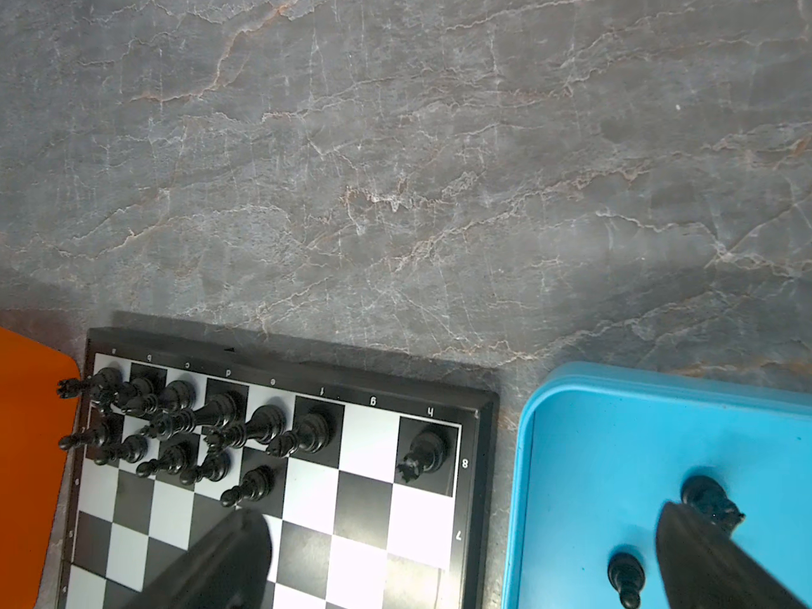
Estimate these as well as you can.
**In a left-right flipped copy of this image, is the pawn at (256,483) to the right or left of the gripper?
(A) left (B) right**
B

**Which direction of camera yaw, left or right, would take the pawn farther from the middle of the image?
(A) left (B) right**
B

